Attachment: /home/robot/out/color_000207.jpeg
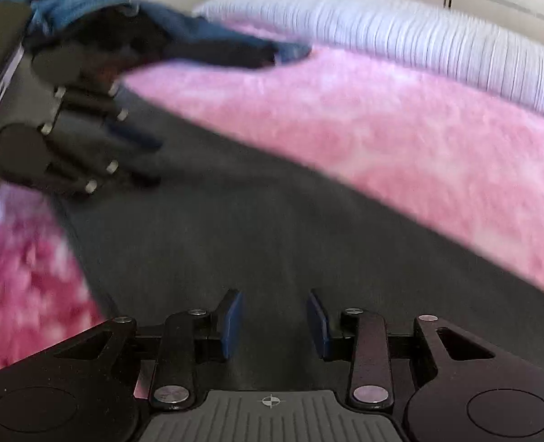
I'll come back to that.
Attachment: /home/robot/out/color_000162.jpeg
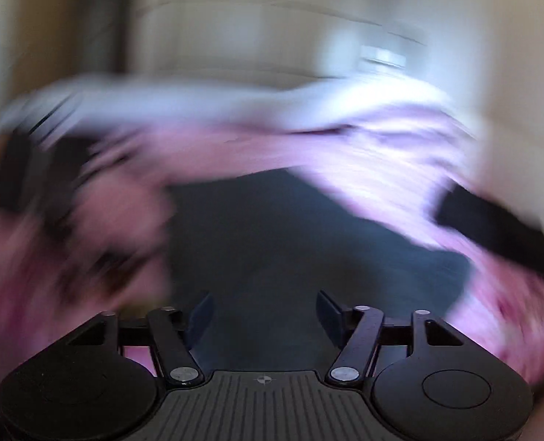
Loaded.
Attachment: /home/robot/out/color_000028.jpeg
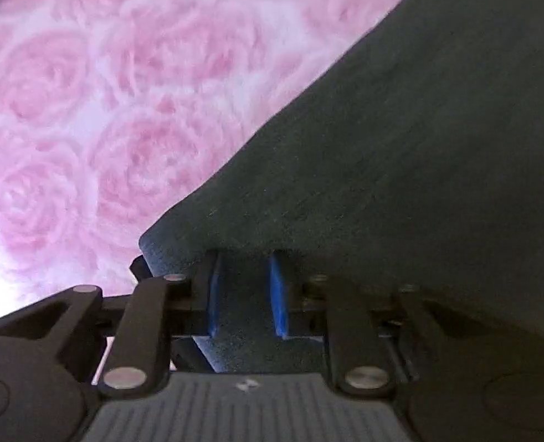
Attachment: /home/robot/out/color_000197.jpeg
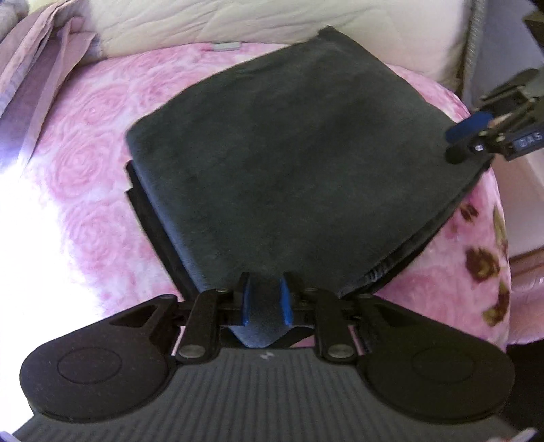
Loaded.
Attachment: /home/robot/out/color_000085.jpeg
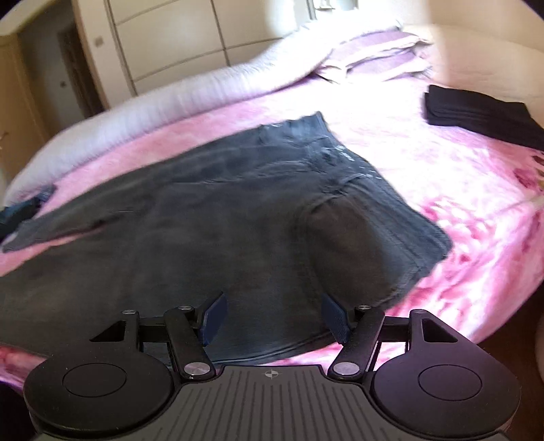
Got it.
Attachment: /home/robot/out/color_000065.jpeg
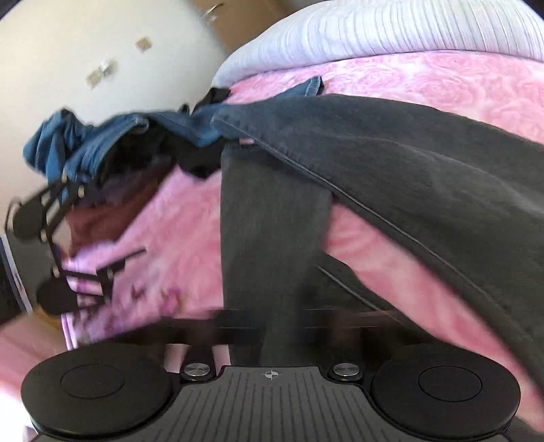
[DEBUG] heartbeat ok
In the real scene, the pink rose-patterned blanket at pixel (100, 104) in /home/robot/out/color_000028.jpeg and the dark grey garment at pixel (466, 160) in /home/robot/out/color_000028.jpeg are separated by 26 centimetres, point to point.
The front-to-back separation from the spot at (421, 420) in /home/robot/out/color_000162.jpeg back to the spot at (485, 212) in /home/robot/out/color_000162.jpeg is 31 centimetres.
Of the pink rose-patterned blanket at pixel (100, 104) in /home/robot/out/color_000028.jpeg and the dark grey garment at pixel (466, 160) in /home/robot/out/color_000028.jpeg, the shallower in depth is the dark grey garment.
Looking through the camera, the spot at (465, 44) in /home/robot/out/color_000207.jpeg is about 50 centimetres away.
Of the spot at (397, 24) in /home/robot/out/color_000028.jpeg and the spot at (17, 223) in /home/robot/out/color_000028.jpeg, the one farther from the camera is the spot at (17, 223) in /home/robot/out/color_000028.jpeg.
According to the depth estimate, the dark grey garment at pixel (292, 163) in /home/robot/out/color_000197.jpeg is 20 centimetres from the camera.
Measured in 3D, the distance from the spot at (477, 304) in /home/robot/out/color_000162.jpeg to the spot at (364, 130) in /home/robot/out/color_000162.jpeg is 66 centimetres.
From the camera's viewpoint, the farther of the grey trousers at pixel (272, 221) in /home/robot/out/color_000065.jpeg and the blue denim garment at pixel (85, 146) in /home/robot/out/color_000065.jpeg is the blue denim garment.
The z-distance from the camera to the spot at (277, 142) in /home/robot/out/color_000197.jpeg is 21 centimetres.
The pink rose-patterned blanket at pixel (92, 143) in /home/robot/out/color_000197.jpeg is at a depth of 29 centimetres.
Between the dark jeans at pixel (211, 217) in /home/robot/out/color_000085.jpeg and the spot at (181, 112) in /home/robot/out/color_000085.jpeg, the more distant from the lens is the spot at (181, 112) in /home/robot/out/color_000085.jpeg.
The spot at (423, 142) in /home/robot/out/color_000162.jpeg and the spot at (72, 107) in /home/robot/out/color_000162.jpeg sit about 114 centimetres from each other.
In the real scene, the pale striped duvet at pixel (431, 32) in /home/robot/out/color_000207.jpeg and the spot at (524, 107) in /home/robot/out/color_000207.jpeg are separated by 24 centimetres, point to point.
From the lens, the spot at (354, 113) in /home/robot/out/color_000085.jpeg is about 49 centimetres away.
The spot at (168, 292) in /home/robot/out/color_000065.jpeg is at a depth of 24 centimetres.
